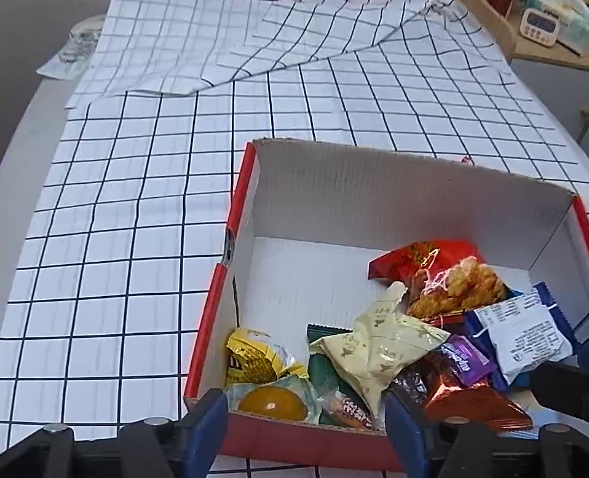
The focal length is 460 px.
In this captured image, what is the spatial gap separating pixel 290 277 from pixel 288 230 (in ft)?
0.149

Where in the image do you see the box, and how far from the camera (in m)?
(411, 175), 0.364 m

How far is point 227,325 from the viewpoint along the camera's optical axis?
0.311m

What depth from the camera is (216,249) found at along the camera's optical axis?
419mm

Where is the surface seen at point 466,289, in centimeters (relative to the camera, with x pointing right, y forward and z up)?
(13.1, 33.3, -3.7)

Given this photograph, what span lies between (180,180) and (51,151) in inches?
7.47

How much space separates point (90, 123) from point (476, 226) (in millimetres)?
469

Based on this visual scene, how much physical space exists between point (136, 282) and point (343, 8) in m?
0.636

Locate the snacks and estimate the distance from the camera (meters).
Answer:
(386,353), 0.293 meters

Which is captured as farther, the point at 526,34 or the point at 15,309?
the point at 526,34

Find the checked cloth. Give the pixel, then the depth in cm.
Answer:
[115,224], 43.3 cm

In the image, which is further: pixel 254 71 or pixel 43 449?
pixel 254 71

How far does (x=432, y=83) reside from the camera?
25.86 inches

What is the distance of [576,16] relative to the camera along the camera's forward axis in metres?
0.751

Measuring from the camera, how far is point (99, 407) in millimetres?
313

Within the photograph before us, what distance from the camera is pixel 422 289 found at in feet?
1.100

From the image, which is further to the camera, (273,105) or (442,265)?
(273,105)

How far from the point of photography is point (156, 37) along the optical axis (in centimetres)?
68.7

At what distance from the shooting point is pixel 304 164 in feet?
1.202

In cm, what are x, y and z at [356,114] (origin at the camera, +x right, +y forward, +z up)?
(7.9, 58.0, 16.2)
